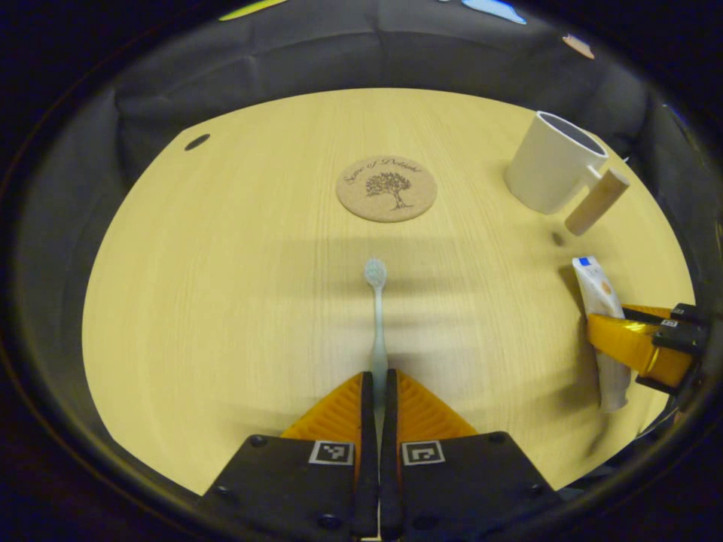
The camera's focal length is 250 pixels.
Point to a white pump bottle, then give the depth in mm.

I can't find the white pump bottle in this picture.

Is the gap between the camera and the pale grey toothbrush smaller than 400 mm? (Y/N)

Y

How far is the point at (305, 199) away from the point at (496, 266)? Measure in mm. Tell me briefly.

roughly 174 mm

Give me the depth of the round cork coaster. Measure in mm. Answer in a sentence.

I'd estimate 201 mm.

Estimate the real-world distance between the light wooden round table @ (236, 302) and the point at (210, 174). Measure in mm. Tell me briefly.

About 208 mm apart.

